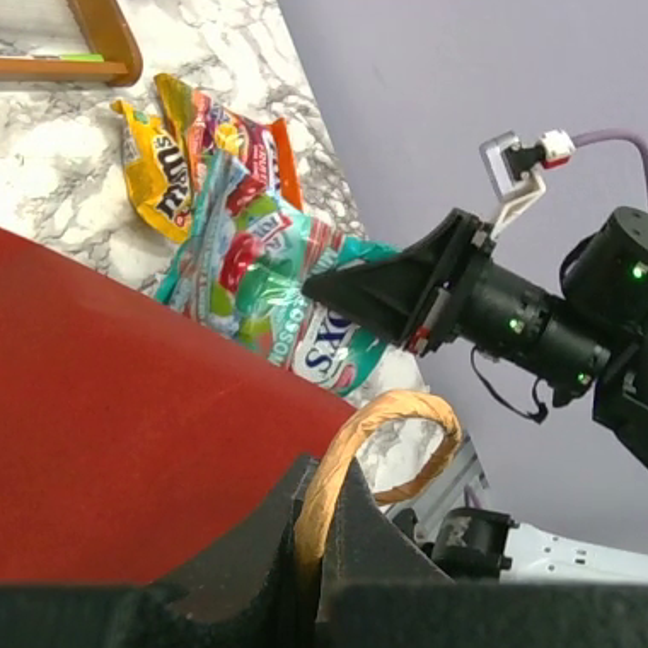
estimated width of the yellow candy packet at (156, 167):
5.1 cm
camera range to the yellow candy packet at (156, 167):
54.2 cm
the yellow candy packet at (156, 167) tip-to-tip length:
10.5 cm
